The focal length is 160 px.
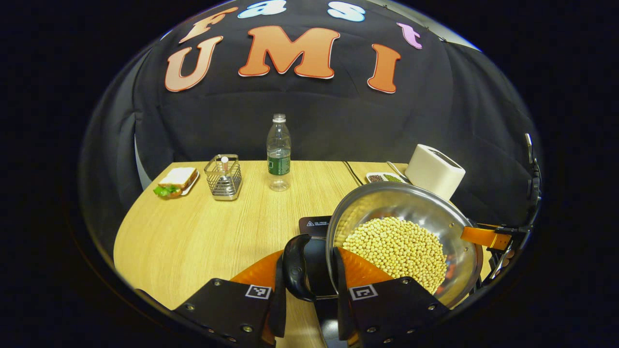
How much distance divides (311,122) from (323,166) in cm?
20.9

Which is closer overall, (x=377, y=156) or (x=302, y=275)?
(x=302, y=275)

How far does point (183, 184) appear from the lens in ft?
1.142

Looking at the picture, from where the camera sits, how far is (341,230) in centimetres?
19.6

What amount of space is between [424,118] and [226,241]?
95.7cm

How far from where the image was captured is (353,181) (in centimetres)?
50.7

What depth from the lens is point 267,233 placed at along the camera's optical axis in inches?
11.92

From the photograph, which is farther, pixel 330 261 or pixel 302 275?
pixel 330 261

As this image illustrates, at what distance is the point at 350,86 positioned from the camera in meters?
0.495

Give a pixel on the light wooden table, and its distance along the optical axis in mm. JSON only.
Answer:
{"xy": [203, 227], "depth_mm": 283}

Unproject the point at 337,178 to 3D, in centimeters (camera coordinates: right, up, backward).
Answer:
(9.4, -0.3, -51.6)

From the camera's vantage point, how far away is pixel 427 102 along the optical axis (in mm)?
504

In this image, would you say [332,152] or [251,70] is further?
[332,152]

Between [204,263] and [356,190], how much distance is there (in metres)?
0.319

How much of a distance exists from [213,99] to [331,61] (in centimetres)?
50.1

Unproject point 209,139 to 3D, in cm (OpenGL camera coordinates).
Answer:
(-45.8, 19.5, -58.5)

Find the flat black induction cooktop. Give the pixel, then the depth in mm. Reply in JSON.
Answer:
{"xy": [314, 226], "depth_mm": 267}

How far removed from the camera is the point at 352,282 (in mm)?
80

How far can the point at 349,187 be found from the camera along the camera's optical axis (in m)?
0.475

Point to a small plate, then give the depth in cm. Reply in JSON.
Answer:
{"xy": [187, 189], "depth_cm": 37.0}

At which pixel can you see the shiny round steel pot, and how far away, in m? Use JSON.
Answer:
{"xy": [411, 212], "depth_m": 0.249}
